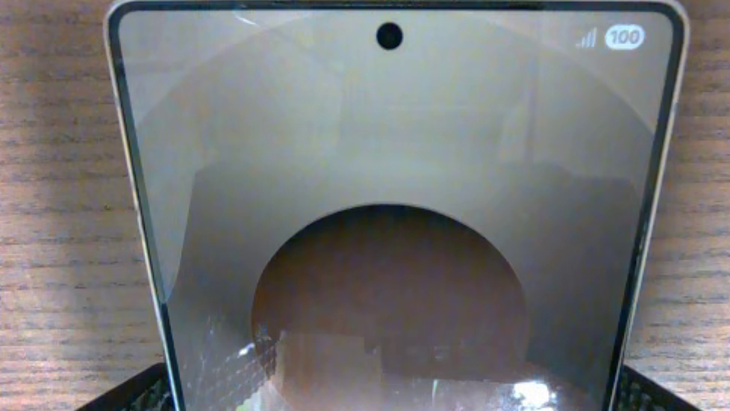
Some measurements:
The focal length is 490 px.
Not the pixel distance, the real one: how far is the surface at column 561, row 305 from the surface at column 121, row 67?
79 millimetres
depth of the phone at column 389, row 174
76 millimetres
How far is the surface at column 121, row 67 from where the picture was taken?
74 millimetres
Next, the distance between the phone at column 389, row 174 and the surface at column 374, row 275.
18 millimetres
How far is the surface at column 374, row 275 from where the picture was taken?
82 millimetres
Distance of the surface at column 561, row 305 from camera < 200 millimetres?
yes
